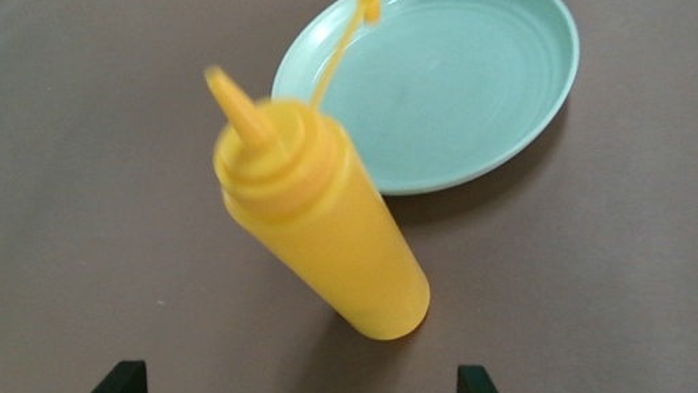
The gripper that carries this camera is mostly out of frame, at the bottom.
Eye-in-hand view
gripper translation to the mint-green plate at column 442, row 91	Right: 7.9 centimeters / up: 9.8 centimeters / forward: 19.4 centimeters
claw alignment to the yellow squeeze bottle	Left: 0.2 centimeters / up: 5.7 centimeters
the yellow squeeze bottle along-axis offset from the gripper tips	0.5 centimeters
